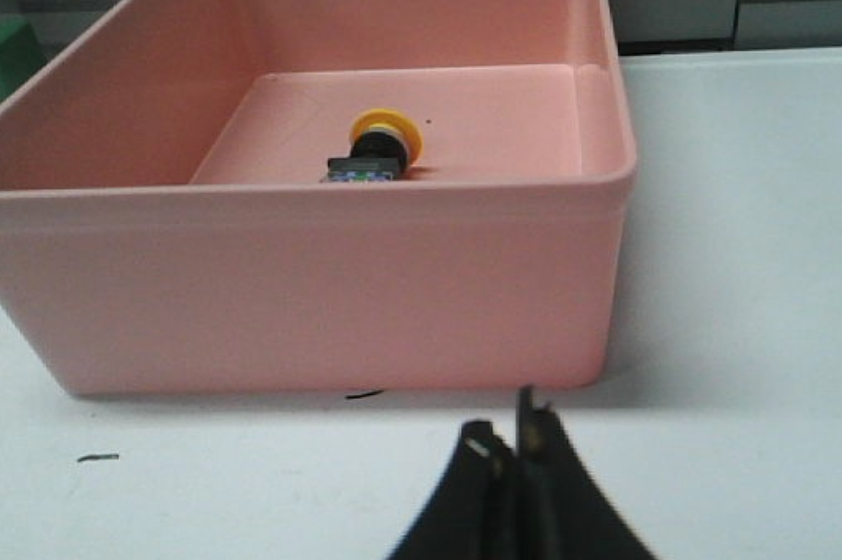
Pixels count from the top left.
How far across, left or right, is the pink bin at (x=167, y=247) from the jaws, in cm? Left by 11.4 centimeters
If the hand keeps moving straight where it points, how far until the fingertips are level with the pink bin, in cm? Around 15.7 centimeters
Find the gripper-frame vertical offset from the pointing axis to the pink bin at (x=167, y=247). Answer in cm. Down by 2.2 centimeters
